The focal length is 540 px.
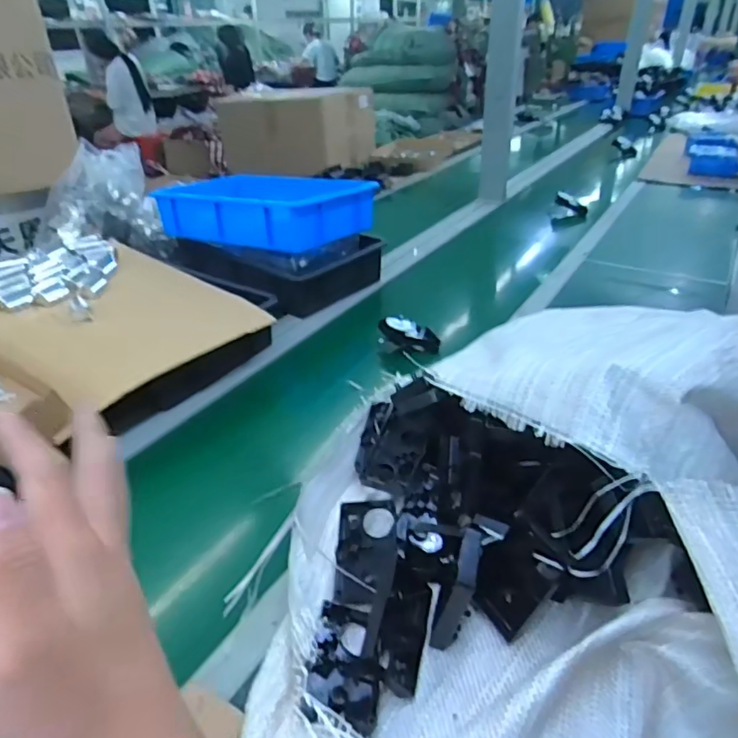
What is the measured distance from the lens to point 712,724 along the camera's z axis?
43.2cm

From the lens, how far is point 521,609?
491mm

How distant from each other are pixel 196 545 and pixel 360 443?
1.326ft

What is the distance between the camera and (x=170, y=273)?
96.8 centimetres

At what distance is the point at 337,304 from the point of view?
109.2cm

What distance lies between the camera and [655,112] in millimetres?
2414

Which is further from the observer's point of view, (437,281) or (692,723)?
(437,281)

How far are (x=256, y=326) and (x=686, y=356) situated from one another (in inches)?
22.83

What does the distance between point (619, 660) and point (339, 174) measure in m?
1.639

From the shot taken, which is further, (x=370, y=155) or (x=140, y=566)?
(x=370, y=155)

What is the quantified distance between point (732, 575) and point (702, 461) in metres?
0.119

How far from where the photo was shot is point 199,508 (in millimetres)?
895

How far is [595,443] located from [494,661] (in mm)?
221

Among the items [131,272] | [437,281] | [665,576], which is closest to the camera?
[665,576]

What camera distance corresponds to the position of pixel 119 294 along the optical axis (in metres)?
0.913

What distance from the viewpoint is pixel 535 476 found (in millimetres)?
558

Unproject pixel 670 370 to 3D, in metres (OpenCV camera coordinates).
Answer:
(0.295, 0.001, 0.524)

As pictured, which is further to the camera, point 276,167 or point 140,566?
point 276,167

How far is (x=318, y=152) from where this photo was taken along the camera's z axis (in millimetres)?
1964

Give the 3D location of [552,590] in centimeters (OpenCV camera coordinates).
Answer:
(16.1, 19.5, 47.3)

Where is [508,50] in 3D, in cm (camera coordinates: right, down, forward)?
(36.4, -83.3, 140.8)

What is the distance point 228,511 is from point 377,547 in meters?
0.455

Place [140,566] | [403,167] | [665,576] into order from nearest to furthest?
[665,576]
[140,566]
[403,167]
